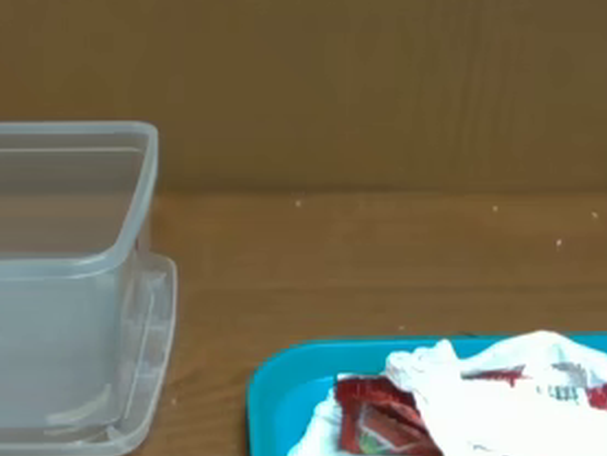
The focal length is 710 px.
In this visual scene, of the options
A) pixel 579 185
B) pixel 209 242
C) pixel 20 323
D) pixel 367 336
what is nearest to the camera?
pixel 20 323

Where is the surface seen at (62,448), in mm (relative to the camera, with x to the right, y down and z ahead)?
(-114, 104, 322)

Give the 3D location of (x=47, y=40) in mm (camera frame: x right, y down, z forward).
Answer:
(-201, -145, 556)

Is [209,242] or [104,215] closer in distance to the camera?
[104,215]

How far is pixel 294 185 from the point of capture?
623 millimetres

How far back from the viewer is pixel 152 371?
37.8 centimetres

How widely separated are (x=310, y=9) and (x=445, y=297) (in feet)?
0.80

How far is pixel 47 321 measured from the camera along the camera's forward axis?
311 millimetres

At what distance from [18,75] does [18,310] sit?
0.32m

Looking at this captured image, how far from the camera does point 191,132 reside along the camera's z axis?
59.6 centimetres

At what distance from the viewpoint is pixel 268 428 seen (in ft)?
1.11

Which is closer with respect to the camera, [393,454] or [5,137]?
[393,454]

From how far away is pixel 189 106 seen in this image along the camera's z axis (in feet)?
1.93

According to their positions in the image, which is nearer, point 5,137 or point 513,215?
point 5,137

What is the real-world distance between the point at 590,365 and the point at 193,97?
1.200 feet

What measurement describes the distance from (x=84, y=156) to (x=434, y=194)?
0.31m

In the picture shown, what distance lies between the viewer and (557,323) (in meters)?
0.45

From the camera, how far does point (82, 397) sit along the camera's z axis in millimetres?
345

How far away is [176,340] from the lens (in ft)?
1.37

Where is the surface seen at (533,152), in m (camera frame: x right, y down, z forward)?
(0.194, -0.063, 0.626)

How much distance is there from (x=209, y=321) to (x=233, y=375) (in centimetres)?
5.6

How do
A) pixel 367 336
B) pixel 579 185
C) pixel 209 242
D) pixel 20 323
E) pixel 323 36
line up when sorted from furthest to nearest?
pixel 579 185
pixel 323 36
pixel 209 242
pixel 367 336
pixel 20 323

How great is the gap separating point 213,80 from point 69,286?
0.32 m
